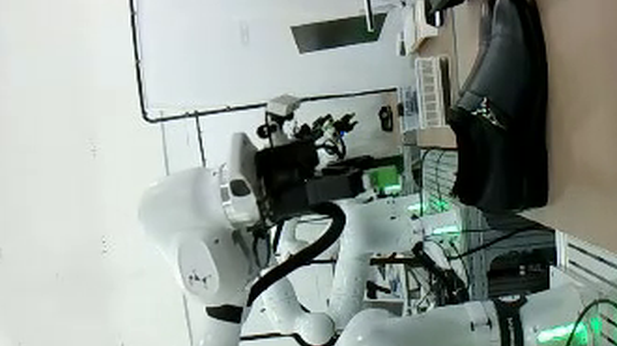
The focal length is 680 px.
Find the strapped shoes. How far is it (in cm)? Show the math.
Location: (503, 105)
Endpoints: (459, 98), (546, 98)
Size in pixels = 546 - 459 = 87 px
Physical size ≈ 10.5 cm
Distance from the camera = focal length · physical size / size in pixels = 680 · 10.5 / 87 = 82.1 cm
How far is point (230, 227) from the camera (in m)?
0.825
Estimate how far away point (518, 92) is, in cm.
74.7
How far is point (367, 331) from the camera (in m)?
1.003
